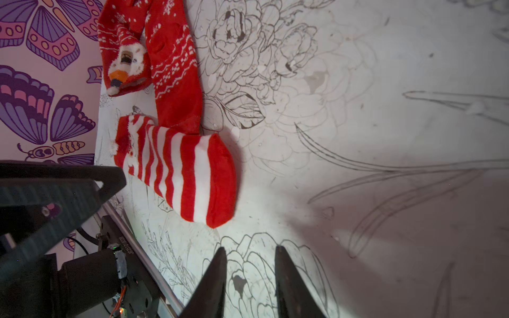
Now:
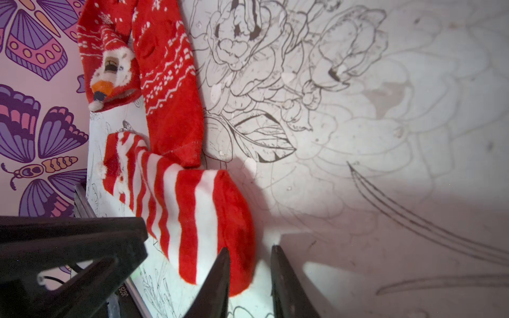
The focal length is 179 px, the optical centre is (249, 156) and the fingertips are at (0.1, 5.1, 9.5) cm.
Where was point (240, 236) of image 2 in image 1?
[226, 179]
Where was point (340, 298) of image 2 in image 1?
[289, 210]
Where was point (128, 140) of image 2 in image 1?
[139, 120]
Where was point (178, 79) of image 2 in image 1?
[183, 69]
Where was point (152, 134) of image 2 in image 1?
[161, 113]
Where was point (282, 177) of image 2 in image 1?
[256, 137]
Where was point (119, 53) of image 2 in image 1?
[133, 48]
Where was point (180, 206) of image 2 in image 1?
[183, 162]
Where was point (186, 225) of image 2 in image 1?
[187, 177]
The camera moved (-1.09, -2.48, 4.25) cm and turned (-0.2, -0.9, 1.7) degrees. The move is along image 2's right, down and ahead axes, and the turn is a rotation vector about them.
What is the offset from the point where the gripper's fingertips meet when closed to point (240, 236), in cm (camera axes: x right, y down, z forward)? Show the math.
Same point in image 1: (226, 179)
Lens distortion: small
Corrected for the turn = (226, 179) rotated by (0.2, 0.9, -1.7) degrees = (230, 179)
Disparity in y = 179 - 236 = -57 px
Pixels from centre = 179 - 156 = 23 px
Depth = (focal length · move down - pixels from centre · move ahead) / disparity = (179 · (-2.48) - 23 · 4.25) / (-57) = (-443.92 - 97.75) / (-57) = -541.67 / (-57) = 9.5 cm
Right of the camera ≈ -0.5 cm
Down from the camera ≈ 4.0 cm
Offset = (right, down, depth) - fingertips = (-0.5, 4.0, 9.5) - (0.1, 5.1, 9.5) = (-0.6, -1.1, 0.0) cm
Between the fingers? yes
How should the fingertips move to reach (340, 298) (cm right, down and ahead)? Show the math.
Same point in image 1: (289, 210)
Lens distortion: small
Corrected for the turn = (289, 210) rotated by (0.2, 0.9, -1.7) degrees = (294, 208)
Disparity in y = 208 - 298 = -90 px
Pixels from centre = 208 - 156 = 52 px
Depth = (focal length · move down - pixels from centre · move ahead) / disparity = (179 · (-2.48) - 52 · 4.25) / (-90) = (-443.92 - 221) / (-90) = -664.92 / (-90) = 7.4 cm
Right of the camera ≈ 3.7 cm
Down from the camera ≈ 5.5 cm
Offset = (right, down, depth) - fingertips = (3.7, 5.5, 7.4) - (0.1, 5.1, 9.5) = (3.6, 0.4, -2.1) cm
Between the fingers? maybe
